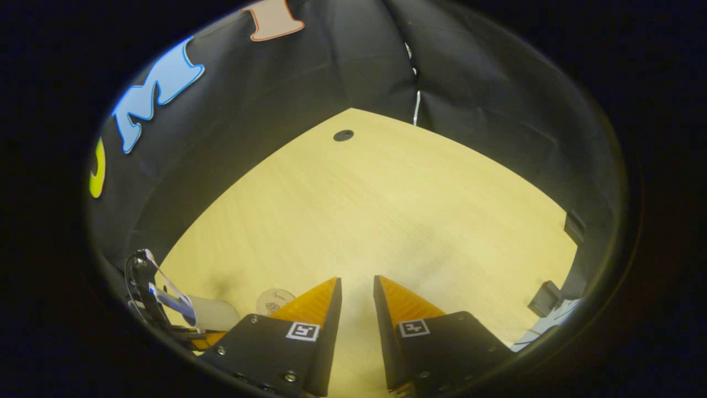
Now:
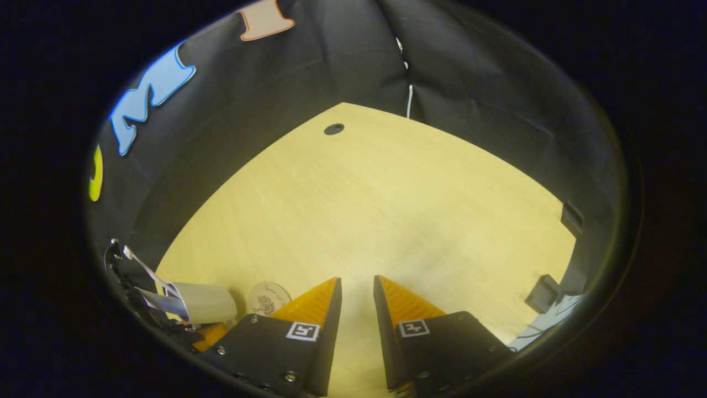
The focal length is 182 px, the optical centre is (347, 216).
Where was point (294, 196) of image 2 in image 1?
[302, 200]
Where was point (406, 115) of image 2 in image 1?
[414, 122]
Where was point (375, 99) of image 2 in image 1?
[383, 106]
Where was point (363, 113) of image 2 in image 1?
[371, 119]
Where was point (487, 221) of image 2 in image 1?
[491, 228]
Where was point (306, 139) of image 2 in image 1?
[315, 145]
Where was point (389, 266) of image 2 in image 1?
[393, 268]
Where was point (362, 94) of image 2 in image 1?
[370, 101]
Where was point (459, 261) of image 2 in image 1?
[463, 266]
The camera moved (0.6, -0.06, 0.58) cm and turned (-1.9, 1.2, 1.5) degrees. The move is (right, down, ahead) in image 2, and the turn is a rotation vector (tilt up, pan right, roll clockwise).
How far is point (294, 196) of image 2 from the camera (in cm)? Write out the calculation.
Same point in image 1: (302, 200)
Lens distortion: small
Corrected for the turn = (302, 200) rotated by (1.9, -1.2, -1.5) degrees = (297, 195)
Disparity in x = 297 - 294 = 3 px, too small to triangulate
Depth: about 35.0 cm
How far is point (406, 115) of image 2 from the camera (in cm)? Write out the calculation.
Same point in image 1: (414, 122)
Lens distortion: too large to triangulate
Depth: about 66.5 cm
